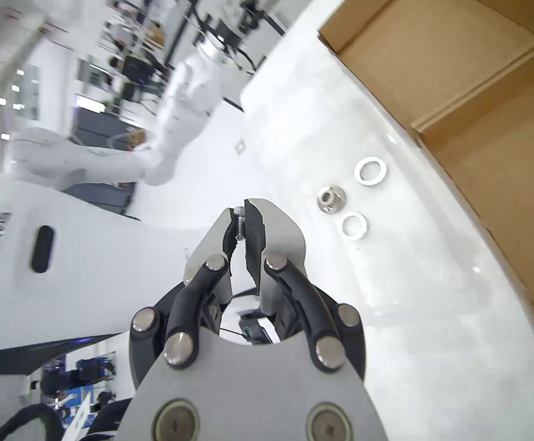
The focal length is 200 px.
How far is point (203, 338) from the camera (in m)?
0.061
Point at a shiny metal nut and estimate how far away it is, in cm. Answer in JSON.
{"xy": [331, 198], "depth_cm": 37.1}
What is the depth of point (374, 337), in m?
0.301
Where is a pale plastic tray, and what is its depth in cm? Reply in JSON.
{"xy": [417, 292], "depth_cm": 26.9}
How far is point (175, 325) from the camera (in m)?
0.063
